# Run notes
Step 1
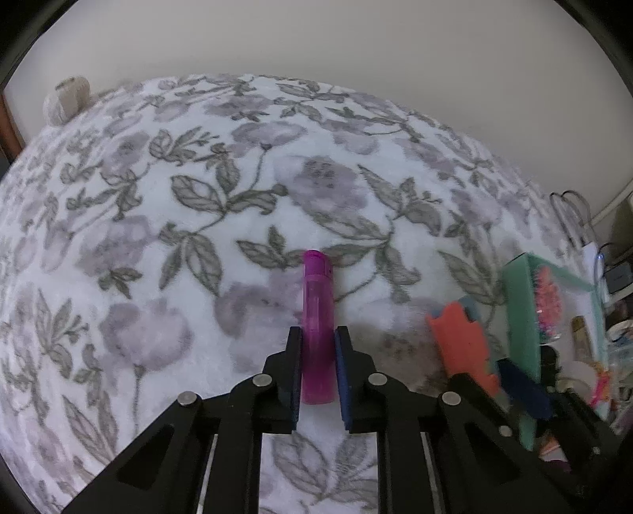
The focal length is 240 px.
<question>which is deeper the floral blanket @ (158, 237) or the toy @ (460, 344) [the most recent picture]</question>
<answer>floral blanket</answer>
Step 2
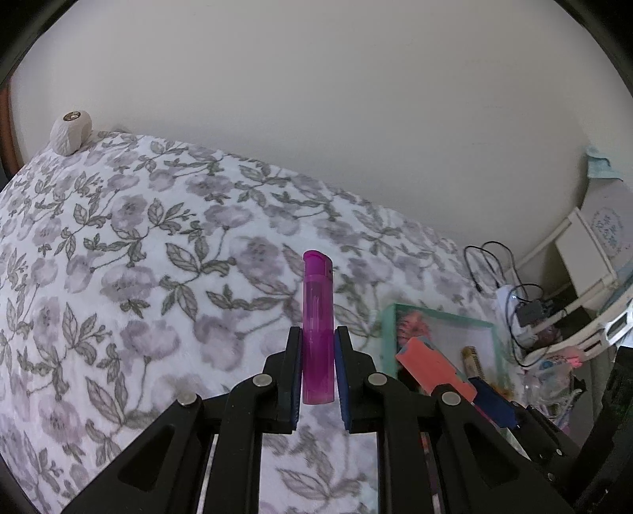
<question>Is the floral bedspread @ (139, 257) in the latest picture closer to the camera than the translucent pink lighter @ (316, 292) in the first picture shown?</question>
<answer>Nope.</answer>
